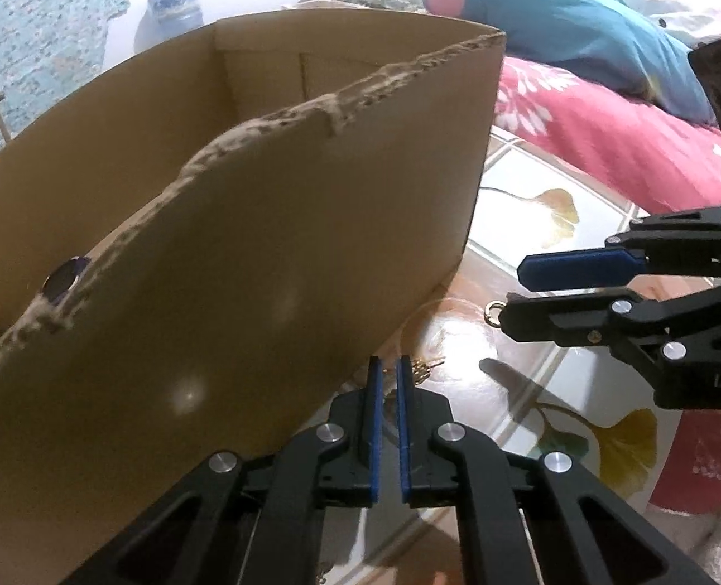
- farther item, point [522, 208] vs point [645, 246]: point [522, 208]
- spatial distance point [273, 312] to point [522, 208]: 16.9 centimetres
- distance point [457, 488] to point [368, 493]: 2.0 centimetres
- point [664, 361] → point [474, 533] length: 6.5 centimetres
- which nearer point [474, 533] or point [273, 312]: point [474, 533]
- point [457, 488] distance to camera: 6.4 centimetres
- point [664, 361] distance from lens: 6.2 centimetres
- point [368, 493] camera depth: 6.7 centimetres
